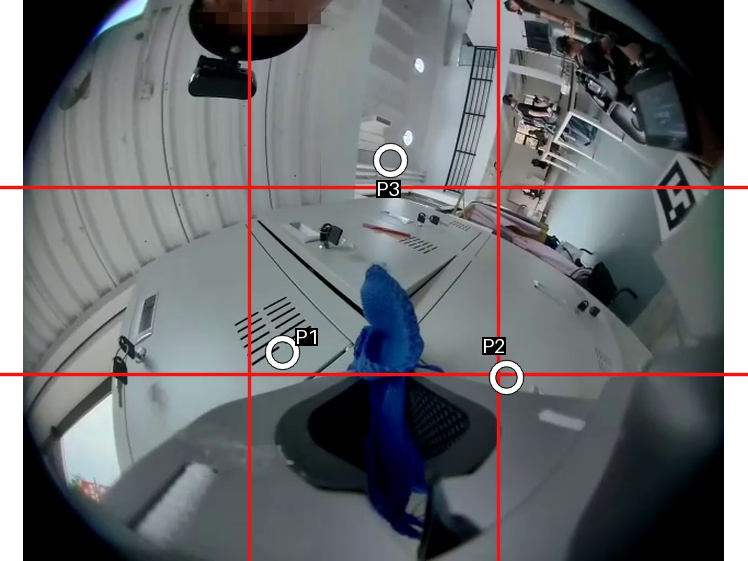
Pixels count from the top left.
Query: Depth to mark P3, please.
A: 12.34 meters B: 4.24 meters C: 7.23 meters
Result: B: 4.24 meters
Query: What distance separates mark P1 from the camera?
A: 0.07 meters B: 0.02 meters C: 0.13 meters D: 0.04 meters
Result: C: 0.13 meters
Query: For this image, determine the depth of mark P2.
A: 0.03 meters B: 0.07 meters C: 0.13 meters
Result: C: 0.13 meters
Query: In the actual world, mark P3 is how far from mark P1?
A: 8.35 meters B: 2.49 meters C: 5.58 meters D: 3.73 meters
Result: C: 5.58 meters
